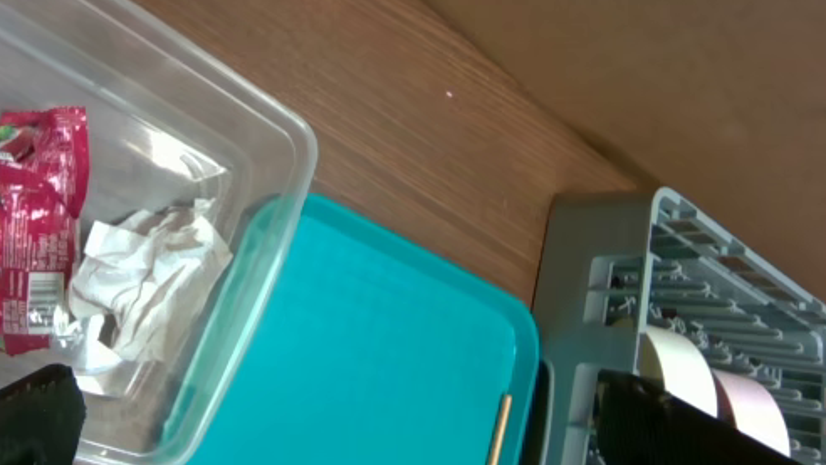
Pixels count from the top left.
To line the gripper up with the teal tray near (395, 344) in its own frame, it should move 4.2 cm right and 21.8 cm down.
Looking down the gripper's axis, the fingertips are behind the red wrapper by 17.3 cm.
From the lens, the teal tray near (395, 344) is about 43.0 cm away.
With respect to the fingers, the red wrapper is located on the left.
